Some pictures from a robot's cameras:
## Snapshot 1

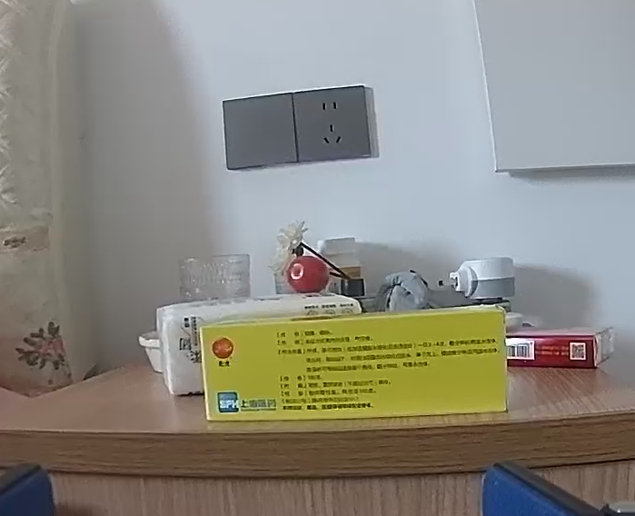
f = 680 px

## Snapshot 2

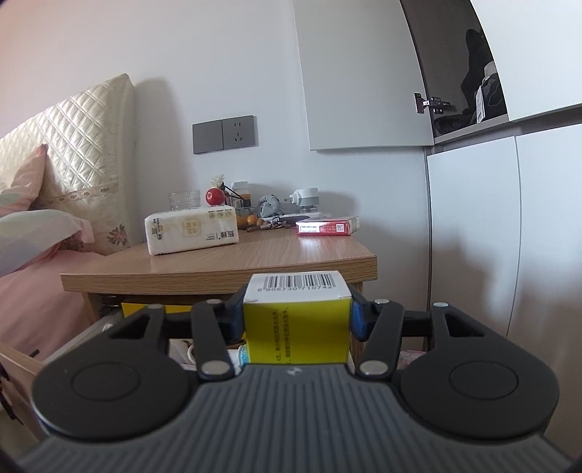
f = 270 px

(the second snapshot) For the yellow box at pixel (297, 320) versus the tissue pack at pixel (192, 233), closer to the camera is the yellow box.
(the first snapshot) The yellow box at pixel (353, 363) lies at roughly 34.9 cm from the camera.
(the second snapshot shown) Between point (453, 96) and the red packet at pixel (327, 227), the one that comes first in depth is the red packet at pixel (327, 227).
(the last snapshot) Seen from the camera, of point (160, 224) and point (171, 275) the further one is point (160, 224).
